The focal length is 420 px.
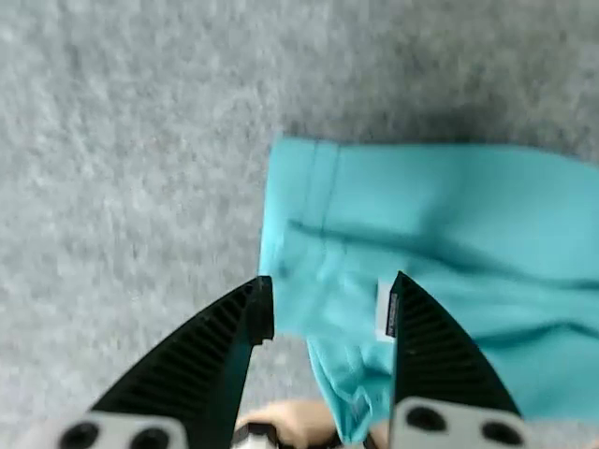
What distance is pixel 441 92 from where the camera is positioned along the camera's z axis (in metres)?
0.123

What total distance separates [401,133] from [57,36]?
0.325ft

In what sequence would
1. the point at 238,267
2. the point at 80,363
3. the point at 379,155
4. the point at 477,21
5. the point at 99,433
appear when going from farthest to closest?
the point at 80,363, the point at 238,267, the point at 379,155, the point at 477,21, the point at 99,433

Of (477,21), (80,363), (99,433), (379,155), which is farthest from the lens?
(80,363)

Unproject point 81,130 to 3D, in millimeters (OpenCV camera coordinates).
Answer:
(-61, -27, 127)

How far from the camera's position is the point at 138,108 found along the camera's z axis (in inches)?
4.84

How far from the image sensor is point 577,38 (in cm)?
11.5

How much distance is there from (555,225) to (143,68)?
134 mm

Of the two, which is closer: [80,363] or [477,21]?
[477,21]

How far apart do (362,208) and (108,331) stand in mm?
122

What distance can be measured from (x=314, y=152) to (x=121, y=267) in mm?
86

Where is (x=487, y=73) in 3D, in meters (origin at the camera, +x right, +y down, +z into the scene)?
(0.056, -0.041, 0.120)

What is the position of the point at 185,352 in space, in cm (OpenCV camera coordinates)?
(-2.3, 3.0, 9.7)

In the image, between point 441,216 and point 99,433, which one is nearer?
point 99,433

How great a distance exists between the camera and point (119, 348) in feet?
0.623

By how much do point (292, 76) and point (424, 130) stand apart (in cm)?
4.4

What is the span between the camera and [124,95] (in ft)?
0.396

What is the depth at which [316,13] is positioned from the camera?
0.359 ft

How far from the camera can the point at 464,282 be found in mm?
146

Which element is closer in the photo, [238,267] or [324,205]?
[324,205]

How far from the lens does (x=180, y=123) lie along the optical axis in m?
0.126

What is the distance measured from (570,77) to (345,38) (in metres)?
0.066

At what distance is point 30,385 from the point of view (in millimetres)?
207
